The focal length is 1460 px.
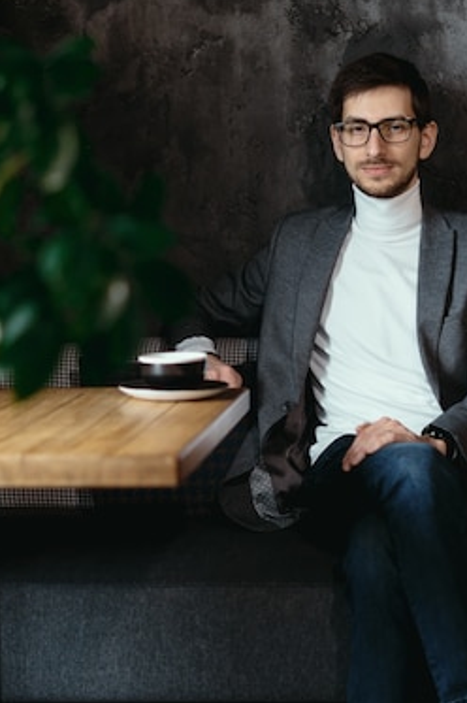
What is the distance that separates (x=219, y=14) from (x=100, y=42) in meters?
0.26

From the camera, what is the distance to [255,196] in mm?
3176

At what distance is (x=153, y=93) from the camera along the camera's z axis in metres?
3.18

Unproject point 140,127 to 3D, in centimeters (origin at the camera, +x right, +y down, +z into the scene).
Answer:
(-20, -48, 319)

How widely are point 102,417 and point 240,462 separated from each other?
797 mm

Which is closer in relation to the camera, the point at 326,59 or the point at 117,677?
the point at 117,677

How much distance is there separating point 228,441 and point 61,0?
1030 millimetres

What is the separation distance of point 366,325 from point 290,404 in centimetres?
21

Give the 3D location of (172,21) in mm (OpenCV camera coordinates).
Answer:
(-130, -703, 3156)

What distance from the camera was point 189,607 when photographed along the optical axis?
2.38 m

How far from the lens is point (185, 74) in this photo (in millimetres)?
3167

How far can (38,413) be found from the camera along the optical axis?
2.05 metres

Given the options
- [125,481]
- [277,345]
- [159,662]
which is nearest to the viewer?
[125,481]

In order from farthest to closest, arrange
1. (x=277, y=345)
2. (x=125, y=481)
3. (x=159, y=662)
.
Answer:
1. (x=277, y=345)
2. (x=159, y=662)
3. (x=125, y=481)

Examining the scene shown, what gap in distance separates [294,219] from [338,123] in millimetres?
220

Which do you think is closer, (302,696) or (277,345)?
(302,696)

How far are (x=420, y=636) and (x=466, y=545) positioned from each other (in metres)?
0.16

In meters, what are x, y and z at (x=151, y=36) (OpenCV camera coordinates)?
(-0.18, -0.67, 3.16)

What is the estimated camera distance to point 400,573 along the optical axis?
2245 millimetres

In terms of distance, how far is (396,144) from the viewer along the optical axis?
274cm

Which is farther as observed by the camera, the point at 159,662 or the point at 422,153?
the point at 422,153

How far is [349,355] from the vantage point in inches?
110

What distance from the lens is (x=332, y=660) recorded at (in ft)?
7.77
